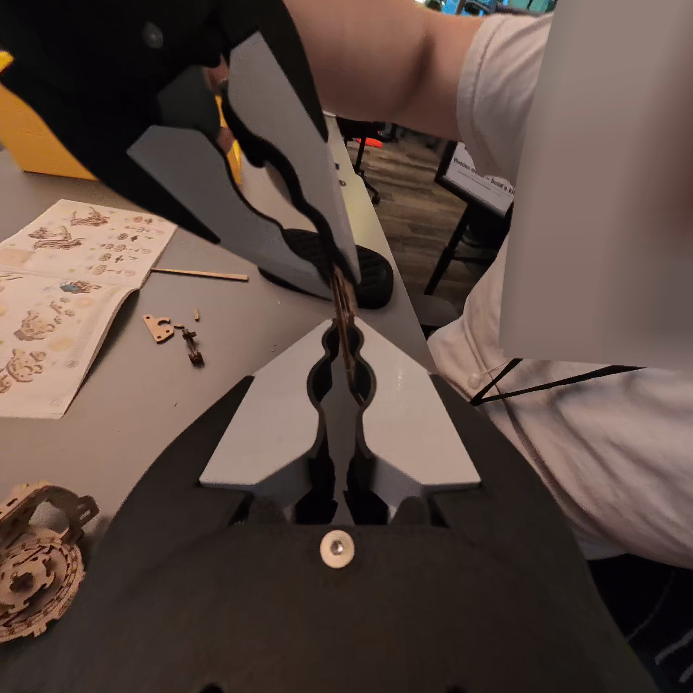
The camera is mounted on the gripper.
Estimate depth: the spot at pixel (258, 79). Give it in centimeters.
10.9 cm.
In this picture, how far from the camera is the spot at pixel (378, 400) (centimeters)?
8.6 cm.
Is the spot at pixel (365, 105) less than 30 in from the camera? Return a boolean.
True
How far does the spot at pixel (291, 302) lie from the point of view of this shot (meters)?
0.356 m.
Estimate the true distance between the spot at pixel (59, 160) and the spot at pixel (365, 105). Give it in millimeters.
424 mm.
